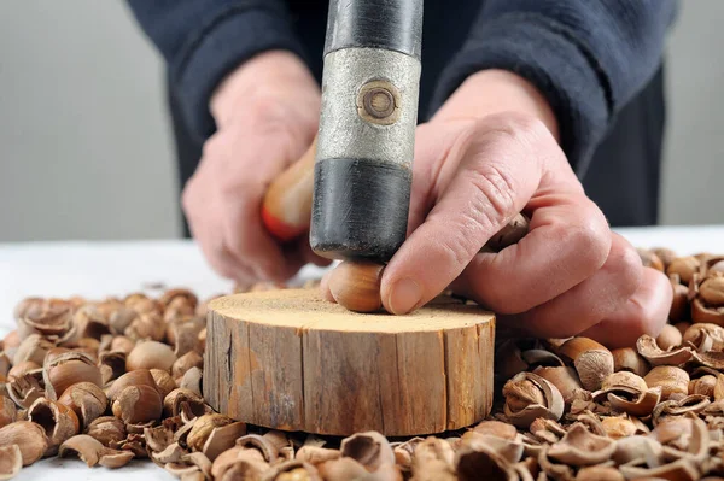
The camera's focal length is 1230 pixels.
A grasp on the hazelnut seen at (531, 399) requires a jaw opening of about 19 mm.
The physical length of the wooden log comes to roughly 94 mm.
